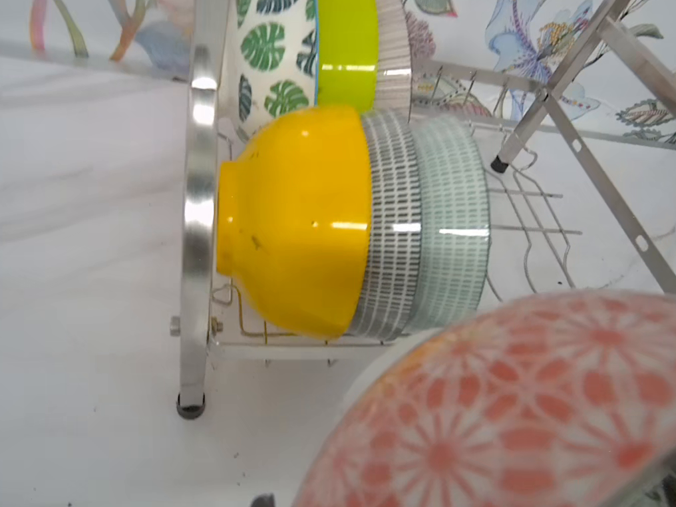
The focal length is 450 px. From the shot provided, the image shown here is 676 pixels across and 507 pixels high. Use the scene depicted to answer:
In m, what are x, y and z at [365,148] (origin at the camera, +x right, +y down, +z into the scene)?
(0.010, -0.040, 0.189)

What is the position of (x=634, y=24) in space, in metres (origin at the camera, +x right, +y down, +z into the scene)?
(0.332, -0.241, 0.556)

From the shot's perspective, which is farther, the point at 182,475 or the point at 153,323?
the point at 153,323

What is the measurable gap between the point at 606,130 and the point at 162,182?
0.60 metres

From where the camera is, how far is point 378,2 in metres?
0.28

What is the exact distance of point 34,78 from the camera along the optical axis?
37.3cm

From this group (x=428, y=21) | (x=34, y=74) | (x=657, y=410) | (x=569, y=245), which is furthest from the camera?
(x=428, y=21)

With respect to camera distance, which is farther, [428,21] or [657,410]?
[428,21]

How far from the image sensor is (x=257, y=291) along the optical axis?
0.654ft

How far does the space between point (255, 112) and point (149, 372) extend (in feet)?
0.52

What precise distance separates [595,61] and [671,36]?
0.270 ft

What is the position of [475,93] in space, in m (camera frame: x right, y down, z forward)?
(0.164, -0.182, 0.576)

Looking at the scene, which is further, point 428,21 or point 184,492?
point 428,21

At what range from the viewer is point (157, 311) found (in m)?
0.28

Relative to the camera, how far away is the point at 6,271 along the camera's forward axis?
26.5 centimetres

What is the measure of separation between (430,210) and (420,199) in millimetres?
17

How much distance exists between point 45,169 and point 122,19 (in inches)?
7.37

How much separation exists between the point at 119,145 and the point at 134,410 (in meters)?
0.21

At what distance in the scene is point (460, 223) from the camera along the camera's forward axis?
0.20 m

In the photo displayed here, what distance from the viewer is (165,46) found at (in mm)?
453

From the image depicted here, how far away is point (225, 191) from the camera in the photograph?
196mm

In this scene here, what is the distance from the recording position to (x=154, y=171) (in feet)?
1.15

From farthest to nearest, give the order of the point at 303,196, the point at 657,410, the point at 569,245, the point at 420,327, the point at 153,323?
1. the point at 569,245
2. the point at 153,323
3. the point at 420,327
4. the point at 303,196
5. the point at 657,410
